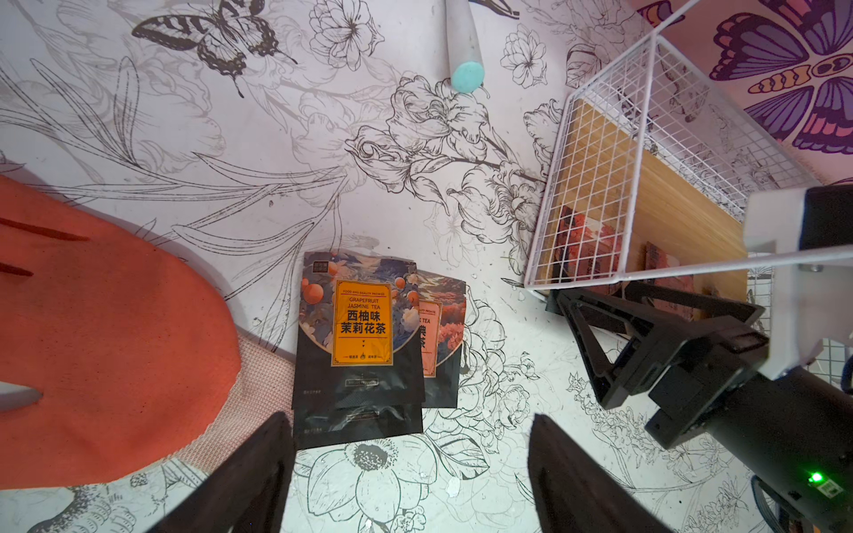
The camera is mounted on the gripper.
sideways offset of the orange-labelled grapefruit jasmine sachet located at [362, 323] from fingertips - left: 3.1 cm
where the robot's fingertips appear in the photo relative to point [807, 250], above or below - below
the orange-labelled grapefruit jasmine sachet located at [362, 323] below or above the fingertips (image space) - above
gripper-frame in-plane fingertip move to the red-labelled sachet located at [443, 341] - right: 2.3 cm, down: 6.2 cm
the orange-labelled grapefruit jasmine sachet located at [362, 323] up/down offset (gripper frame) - down: 2.9 cm
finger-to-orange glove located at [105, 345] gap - 16.2 cm
